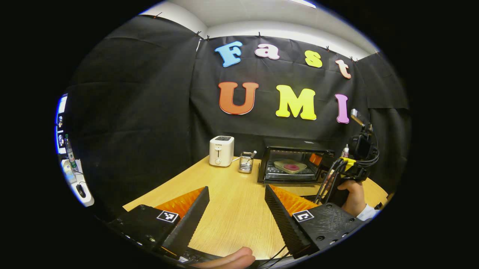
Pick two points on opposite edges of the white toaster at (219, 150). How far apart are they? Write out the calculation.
True size ≈ 12.6 cm
Opposite edges: (209, 150), (233, 151)
Apparent size = √((233 − 209)² + (151 − 150)²) = 24 px
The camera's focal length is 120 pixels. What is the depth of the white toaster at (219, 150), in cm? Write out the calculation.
Distance from the camera = focal length × true size / apparent size = 120 × 12.6 / 24 = 63.0 cm
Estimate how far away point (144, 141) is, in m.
0.58
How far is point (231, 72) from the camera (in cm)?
84.0
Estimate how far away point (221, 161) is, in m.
0.62
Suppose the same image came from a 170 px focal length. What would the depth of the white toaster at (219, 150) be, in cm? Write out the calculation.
Distance from the camera = focal length × true size / apparent size = 170 × 12.6 / 24 = 89.2 cm
